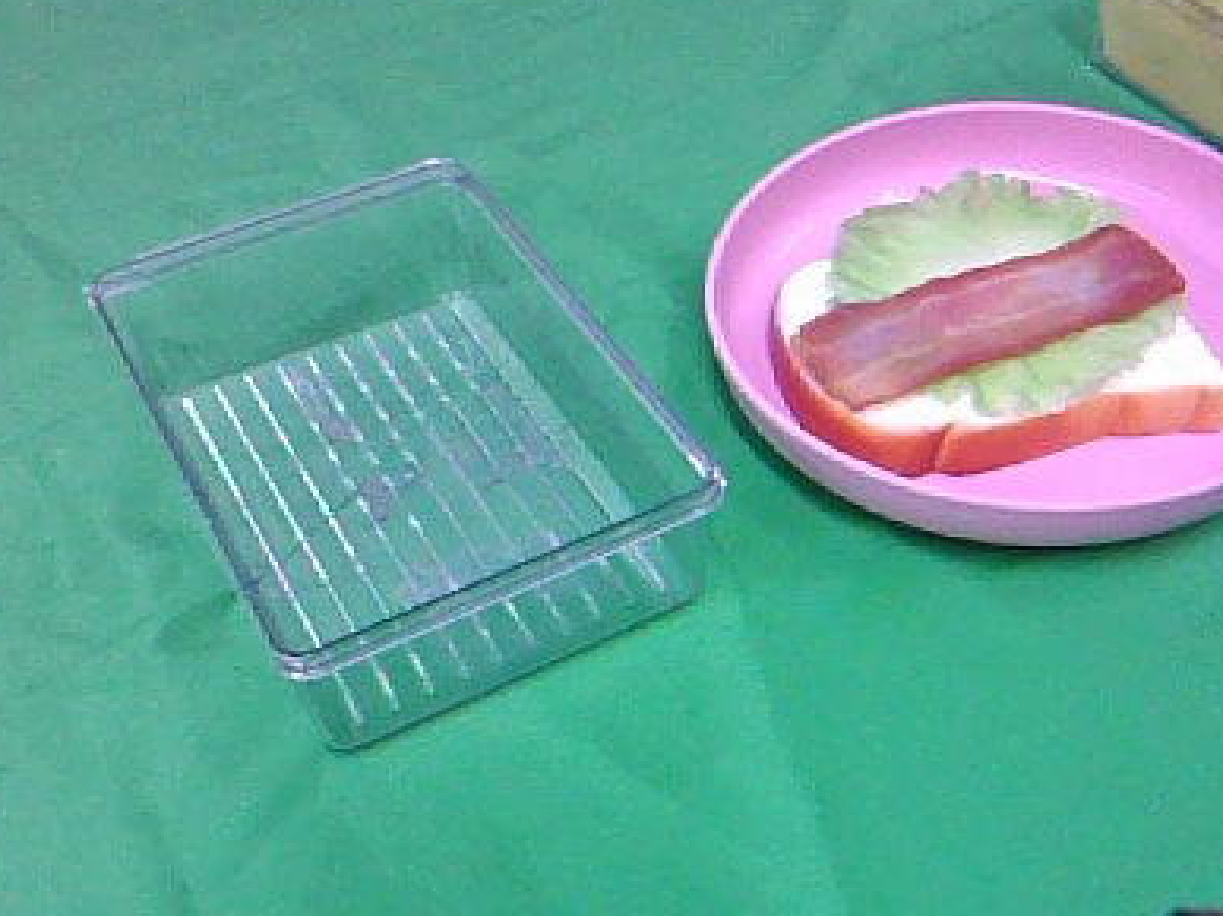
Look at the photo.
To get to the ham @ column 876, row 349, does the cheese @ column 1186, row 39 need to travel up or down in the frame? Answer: Down.
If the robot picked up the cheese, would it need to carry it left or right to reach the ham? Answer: Left.
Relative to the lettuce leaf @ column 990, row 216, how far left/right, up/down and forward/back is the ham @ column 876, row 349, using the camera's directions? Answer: 4.6 cm to the left, 5.4 cm down, 4.7 cm back.
